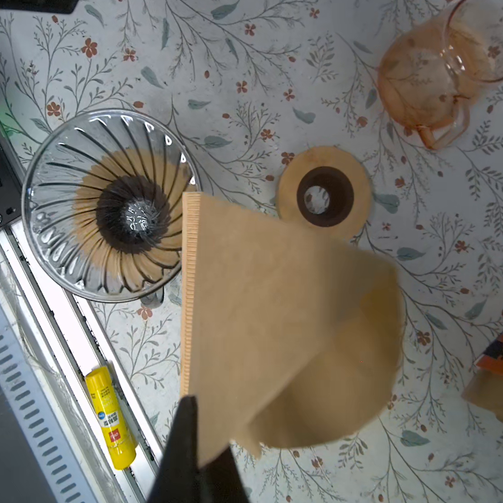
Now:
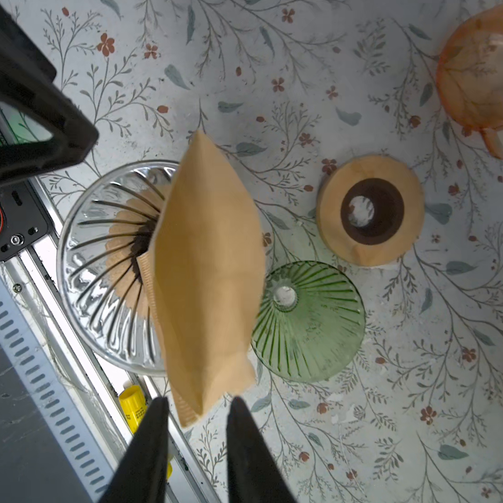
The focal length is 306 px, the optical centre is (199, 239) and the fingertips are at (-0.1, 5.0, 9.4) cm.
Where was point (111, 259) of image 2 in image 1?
[78, 219]
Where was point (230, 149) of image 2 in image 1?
[198, 141]
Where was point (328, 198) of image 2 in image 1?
[285, 185]
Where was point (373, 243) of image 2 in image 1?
[327, 225]
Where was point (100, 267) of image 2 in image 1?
[68, 226]
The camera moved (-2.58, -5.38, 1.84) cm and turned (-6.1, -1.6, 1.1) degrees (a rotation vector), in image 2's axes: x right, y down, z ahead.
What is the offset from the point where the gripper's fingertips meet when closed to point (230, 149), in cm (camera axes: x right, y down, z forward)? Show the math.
Same point in image 1: (198, 141)
Lens distortion: small
With the camera's turn undone = (198, 141) rotated by (6.1, 1.6, -1.1) degrees = (204, 104)
Shift in y = 104 - 149 = -45 px
Pixels from centre = 104 - 239 = -135 px
Depth = (focal length * move down - pixels from centre * move ahead) / shift = (306 * (-5.38) - (-135) * 1.84) / (-45) = (-1646.28 - (-248.4)) / (-45) = -1397.88 / (-45) = 31.1 cm
Right of the camera ~ 3.1 cm
Down from the camera ~ -8.6 cm
From the fingertips = (right, down, depth) - fingertips = (3.1, -8.6, 31.1) - (-0.1, 5.0, 9.4) = (3.2, -13.6, 21.7) cm
Between the fingers? no
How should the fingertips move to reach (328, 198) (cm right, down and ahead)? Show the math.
Same point in image 1: (285, 185)
Lens distortion: small
With the camera's turn undone = (285, 185) rotated by (6.1, 1.6, -1.1) degrees = (295, 148)
Shift in y = 148 - 198 = -50 px
Pixels from centre = 148 - 239 = -91 px
Depth = (focal length * move down - pixels from centre * move ahead) / shift = (306 * (-5.38) - (-91) * 1.84) / (-50) = (-1646.28 - (-167.44)) / (-50) = -1478.84 / (-50) = 29.6 cm
Right of the camera ~ 12.5 cm
Down from the camera ~ -3.7 cm
From the fingertips = (right, down, depth) - fingertips = (12.5, -3.7, 29.6) - (-0.1, 5.0, 9.4) = (12.6, -8.7, 20.2) cm
Between the fingers? no
